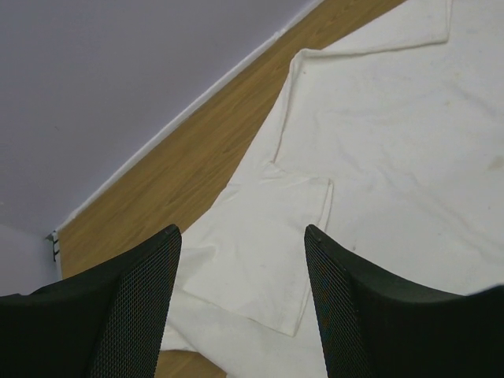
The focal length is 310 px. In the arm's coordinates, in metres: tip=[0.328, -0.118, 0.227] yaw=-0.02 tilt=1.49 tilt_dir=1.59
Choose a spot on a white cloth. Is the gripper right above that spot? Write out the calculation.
White cloth: pixel (379, 143)
Going straight down, the gripper lands at: (340, 317)
Gap right in the picture: about 0.080 m
Gap up in the picture: about 0.190 m
Picture right, in the arm's axes = (cos(yaw), sin(yaw)) = (cos(-0.02), sin(-0.02)) = (1.000, -0.020)
Picture up, in the arm's axes = (-sin(yaw), cos(yaw)) = (0.020, 1.000)
Move = gap right * picture right + gap up * picture up = 0.080 * (1.000, -0.020) + 0.190 * (0.020, 1.000) = (0.084, 0.188) m
New position = tip + move = (0.328, -0.118) + (0.084, 0.188) = (0.412, 0.070) m
Length of the move = sqrt(0.084^2 + 0.188^2) = 0.206 m
Lined up (within 0.02 m)? 0.206 >= 0.02, so no
